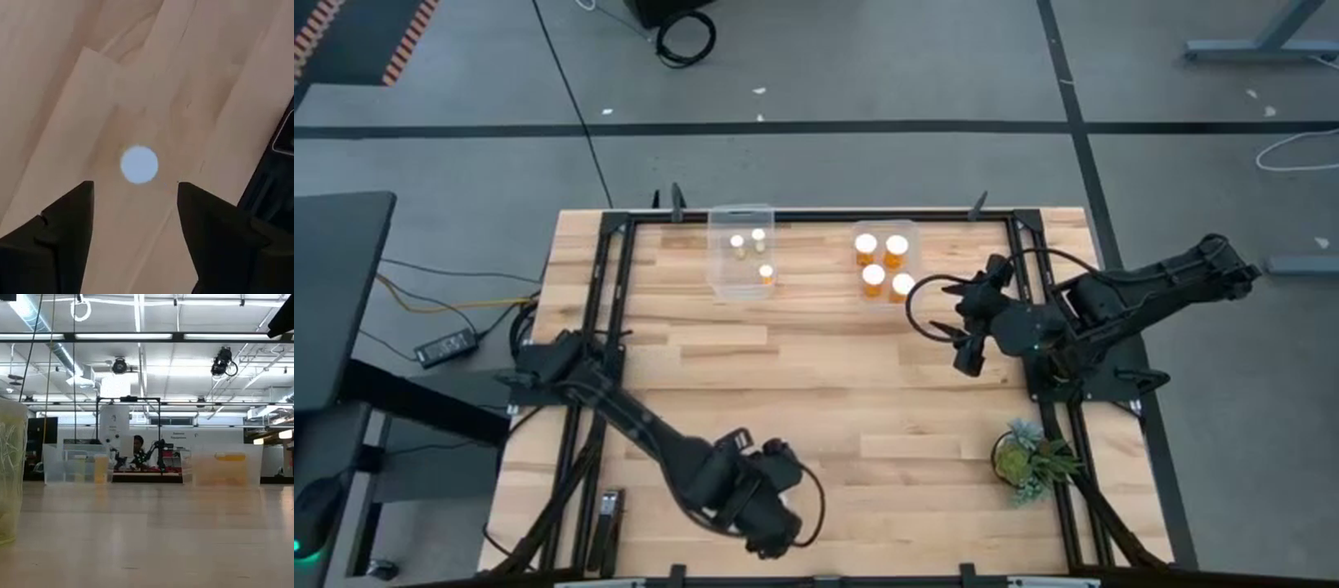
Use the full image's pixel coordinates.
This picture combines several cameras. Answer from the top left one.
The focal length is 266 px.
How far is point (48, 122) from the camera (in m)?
0.24
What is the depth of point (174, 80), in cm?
24.0
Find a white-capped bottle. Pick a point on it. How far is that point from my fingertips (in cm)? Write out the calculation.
Where the fingertips would meet: pixel (139, 195), depth ~ 11.0 cm
White-capped bottle: pixel (139, 165), depth ~ 18.3 cm
Forward = object depth - fingertip depth = 18.3 - 11.0 = 7.3 cm
Right of the fingertips ~ 0.7 cm
Down from the fingertips ~ -0.8 cm
Total distance = sqrt(forward**2 + right**2 + down**2) = sqrt(7.3**2 + 0.7**2 + (-0.8)**2) = 7.4 cm
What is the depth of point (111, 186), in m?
0.25
